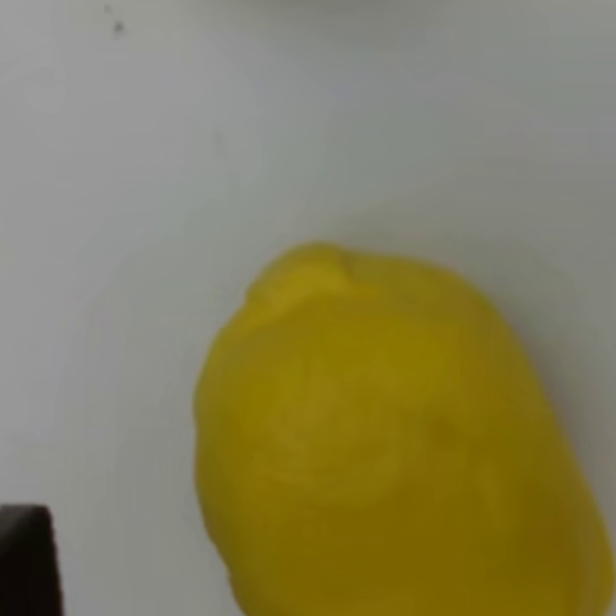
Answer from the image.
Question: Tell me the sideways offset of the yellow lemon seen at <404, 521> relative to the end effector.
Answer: Around 0.005m right.

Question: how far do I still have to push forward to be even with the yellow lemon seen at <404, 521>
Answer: It's 0.017m.

